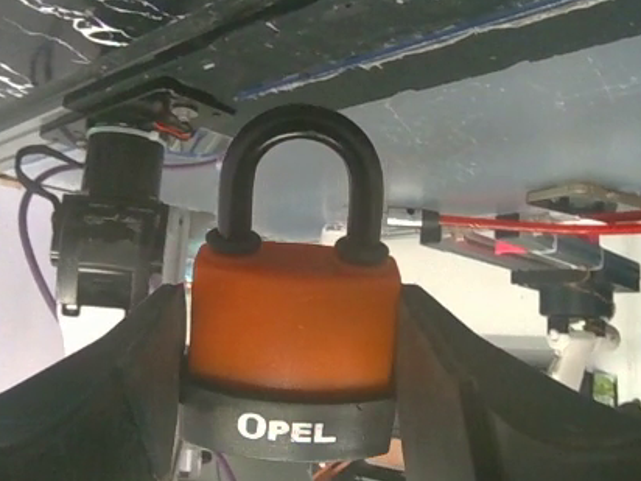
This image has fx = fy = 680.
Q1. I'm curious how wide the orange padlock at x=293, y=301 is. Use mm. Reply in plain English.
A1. That'd be about 42 millimetres.

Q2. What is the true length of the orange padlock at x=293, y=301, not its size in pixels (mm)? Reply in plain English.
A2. Somewhere around 72 millimetres.

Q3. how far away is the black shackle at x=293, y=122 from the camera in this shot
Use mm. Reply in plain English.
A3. Estimated at 136 millimetres.

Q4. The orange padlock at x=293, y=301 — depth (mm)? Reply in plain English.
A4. Maybe 132 millimetres.

